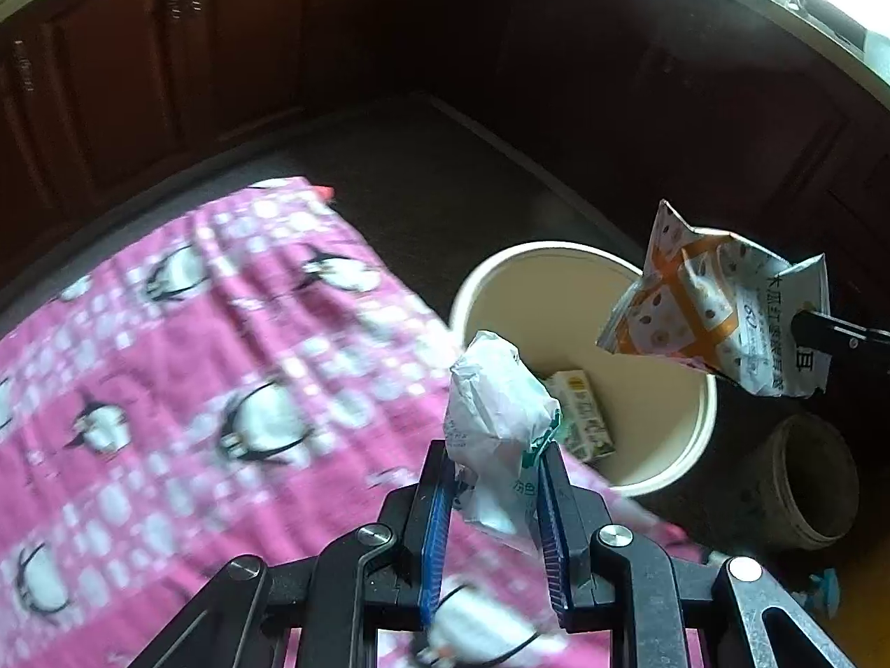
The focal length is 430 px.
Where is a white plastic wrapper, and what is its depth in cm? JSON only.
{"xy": [499, 421], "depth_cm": 10.4}
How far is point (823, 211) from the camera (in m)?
0.67
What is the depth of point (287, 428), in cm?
20.3
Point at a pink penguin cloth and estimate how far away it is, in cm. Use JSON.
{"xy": [239, 383], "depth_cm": 20.9}
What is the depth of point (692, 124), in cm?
79.2
